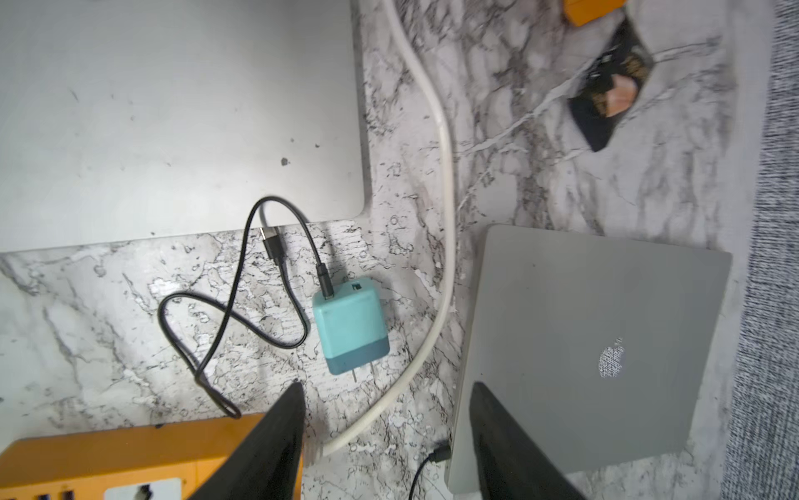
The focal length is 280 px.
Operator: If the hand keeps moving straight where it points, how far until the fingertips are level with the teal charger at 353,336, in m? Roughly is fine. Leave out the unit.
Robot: 0.07
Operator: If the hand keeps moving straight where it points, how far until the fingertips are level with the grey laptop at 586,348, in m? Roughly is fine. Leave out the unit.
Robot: 0.13
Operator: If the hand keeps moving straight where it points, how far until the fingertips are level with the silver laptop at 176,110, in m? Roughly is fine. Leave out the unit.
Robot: 0.09
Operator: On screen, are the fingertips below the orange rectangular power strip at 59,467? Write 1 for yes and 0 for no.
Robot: 0
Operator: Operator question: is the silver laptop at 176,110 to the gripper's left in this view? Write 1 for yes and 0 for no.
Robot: 1
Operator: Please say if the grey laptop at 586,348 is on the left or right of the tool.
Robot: right
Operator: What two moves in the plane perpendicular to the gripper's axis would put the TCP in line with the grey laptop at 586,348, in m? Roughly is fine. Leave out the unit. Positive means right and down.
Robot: 0.18, 0.11
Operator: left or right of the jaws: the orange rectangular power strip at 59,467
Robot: left
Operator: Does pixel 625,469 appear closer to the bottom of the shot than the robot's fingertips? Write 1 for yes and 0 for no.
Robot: 1
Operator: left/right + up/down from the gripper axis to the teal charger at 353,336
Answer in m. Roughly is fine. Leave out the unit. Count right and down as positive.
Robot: -0.02, 0.04
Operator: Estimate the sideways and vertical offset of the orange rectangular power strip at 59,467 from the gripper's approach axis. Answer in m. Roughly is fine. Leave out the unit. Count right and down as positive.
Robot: -0.17, 0.07
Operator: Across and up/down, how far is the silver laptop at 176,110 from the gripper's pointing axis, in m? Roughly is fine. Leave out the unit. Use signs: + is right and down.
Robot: -0.11, -0.08
